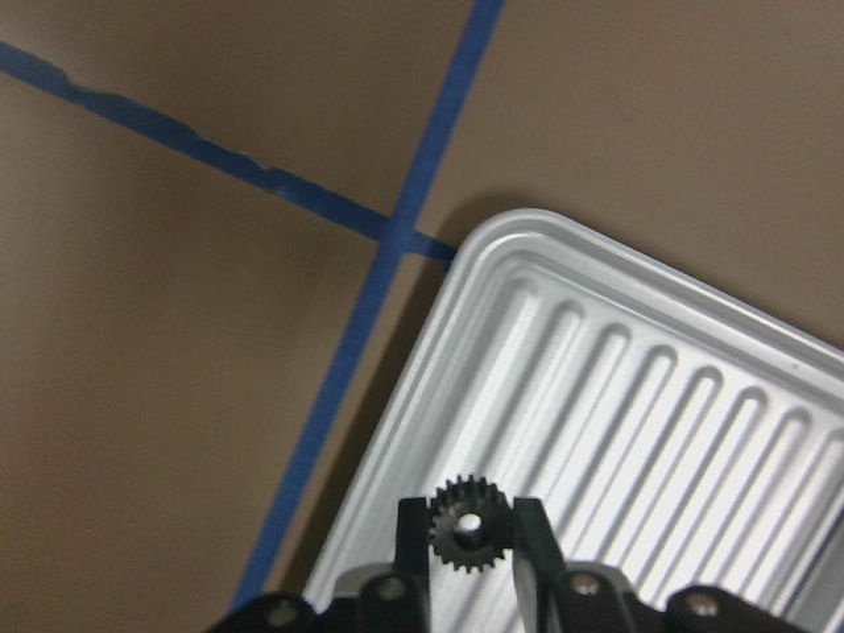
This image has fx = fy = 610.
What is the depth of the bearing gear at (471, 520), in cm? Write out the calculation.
Actual size ≈ 2.3 cm
Edge pixels: (471, 476), (471, 570)
Size in pixels = 570 - 476 = 94 px
Distance from the camera = focal length * actual size / size in pixels = 610 * 2.3 / 94 = 14.9 cm
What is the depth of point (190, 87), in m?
0.222
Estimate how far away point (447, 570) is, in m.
0.250
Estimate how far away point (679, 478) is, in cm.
24.5
